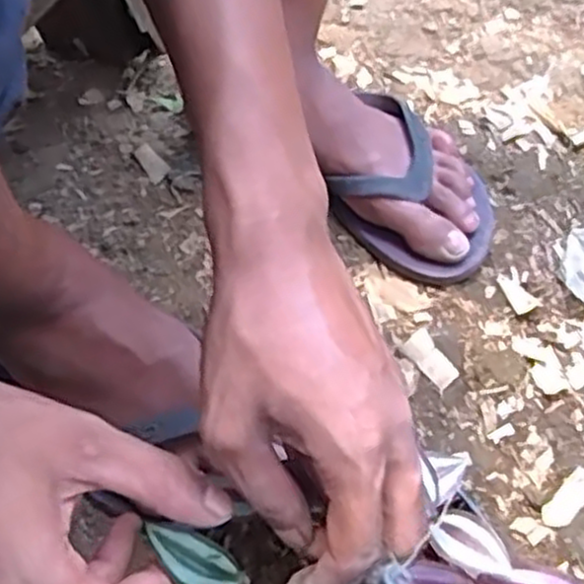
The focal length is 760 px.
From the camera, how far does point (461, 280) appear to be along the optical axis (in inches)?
21.61

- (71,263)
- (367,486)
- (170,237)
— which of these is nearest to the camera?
(367,486)

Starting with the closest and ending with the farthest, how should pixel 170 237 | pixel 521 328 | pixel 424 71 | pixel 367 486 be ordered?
pixel 367 486 < pixel 521 328 < pixel 170 237 < pixel 424 71

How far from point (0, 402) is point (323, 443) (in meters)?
0.124

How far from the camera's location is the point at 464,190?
1.817 ft

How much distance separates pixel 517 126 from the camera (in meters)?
0.605

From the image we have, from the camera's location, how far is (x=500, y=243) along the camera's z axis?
55.6cm

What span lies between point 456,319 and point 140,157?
27.8cm

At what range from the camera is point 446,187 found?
54.8 centimetres

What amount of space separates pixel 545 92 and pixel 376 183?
0.203 meters

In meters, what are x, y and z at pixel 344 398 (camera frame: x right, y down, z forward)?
(0.020, 0.039, 0.287)

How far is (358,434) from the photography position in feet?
0.930

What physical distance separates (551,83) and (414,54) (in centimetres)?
12.1

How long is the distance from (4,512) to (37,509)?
0.011 m

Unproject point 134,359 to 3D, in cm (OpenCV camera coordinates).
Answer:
(-9.1, 3.8, 45.7)

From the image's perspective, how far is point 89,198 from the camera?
0.595 metres

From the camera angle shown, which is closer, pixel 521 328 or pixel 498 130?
pixel 521 328

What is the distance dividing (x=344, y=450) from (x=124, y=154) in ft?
1.313

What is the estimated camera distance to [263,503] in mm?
315

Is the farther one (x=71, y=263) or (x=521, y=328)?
(x=521, y=328)

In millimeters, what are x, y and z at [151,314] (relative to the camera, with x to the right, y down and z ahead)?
(-83, 12, 467)

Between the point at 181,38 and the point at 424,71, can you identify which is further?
the point at 424,71

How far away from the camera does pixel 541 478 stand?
0.479 metres
